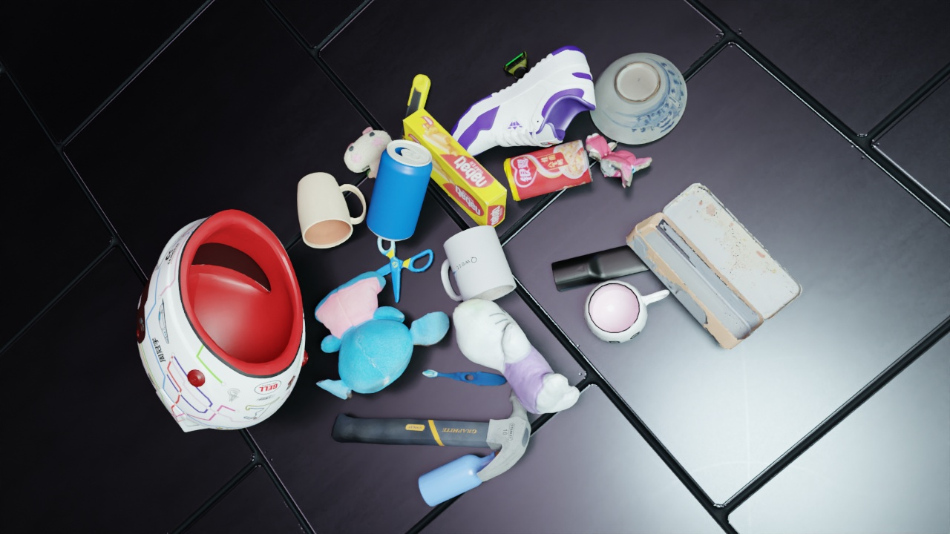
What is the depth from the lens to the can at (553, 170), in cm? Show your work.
Edges: (507, 180), (588, 160)
Actual size parallel to the image plane ≈ 12.8 cm
Size in pixels = sqrt((588 - 507)^2 + (180 - 160)^2) = 83 px
Focal length ≈ 680 px
Depth = focal length * actual size / size in pixels = 680 * 12.8 / 83 = 104.9 cm
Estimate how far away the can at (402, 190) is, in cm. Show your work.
Edges: (411, 141), (386, 239)
Actual size parallel to the image plane ≈ 15.7 cm
Size in pixels = sqrt((411 - 386)^2 + (239 - 141)^2) = 101 px
Depth = focal length * actual size / size in pixels = 680 * 15.7 / 101 = 105.7 cm
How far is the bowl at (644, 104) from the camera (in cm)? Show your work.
Edges: (595, 99), (687, 99)
Actual size parallel to the image plane ≈ 13.9 cm
Size in pixels = 687 - 595 = 92 px
Depth = focal length * actual size / size in pixels = 680 * 13.9 / 92 = 102.7 cm
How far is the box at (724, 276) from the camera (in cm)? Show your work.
Edges: (666, 205), (770, 318)
Actual size parallel to the image plane ≈ 21.8 cm
Size in pixels = sqrt((770 - 666)^2 + (318 - 205)^2) = 154 px
Depth = focal length * actual size / size in pixels = 680 * 21.8 / 154 = 96.3 cm
